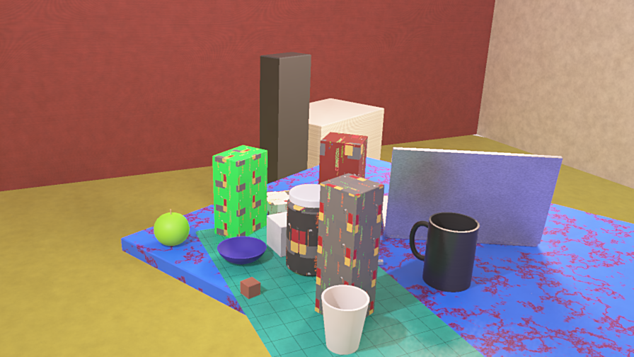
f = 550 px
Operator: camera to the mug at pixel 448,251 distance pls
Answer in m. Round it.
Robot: Around 0.90 metres.
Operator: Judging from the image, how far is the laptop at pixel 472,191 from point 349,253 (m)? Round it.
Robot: Around 0.38 metres.
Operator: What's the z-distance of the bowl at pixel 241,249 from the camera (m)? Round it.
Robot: Around 1.03 metres.
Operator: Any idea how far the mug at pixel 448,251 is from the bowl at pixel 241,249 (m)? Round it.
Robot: Around 0.38 metres.
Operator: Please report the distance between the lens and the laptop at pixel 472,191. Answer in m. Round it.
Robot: Around 1.05 metres.
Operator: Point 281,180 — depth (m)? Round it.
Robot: Around 1.41 metres.
